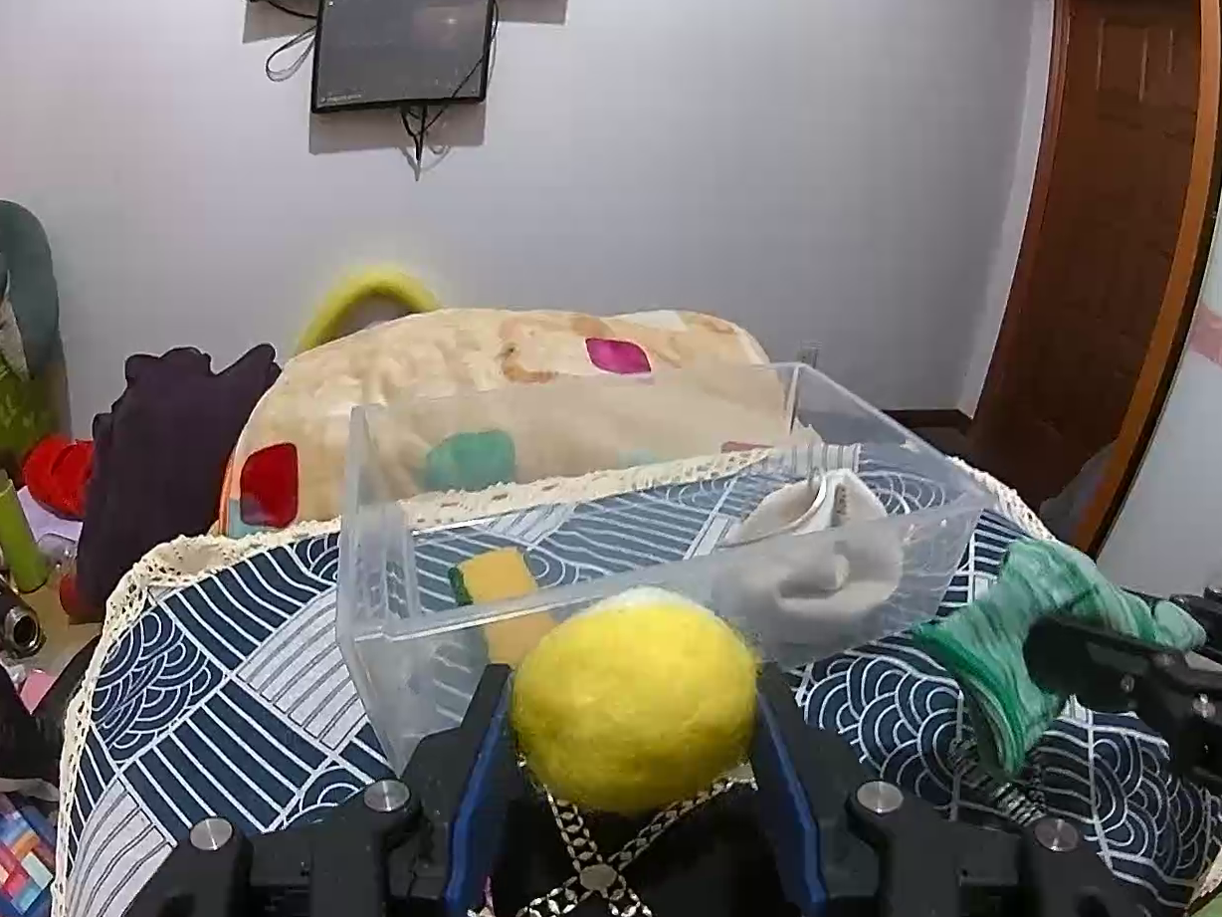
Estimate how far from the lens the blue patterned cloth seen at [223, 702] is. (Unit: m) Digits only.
0.210
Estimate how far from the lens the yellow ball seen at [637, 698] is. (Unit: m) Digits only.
0.100
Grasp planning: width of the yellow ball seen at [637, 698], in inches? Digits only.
1.8
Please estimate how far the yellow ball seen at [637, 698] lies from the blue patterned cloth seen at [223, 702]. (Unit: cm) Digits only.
21.3
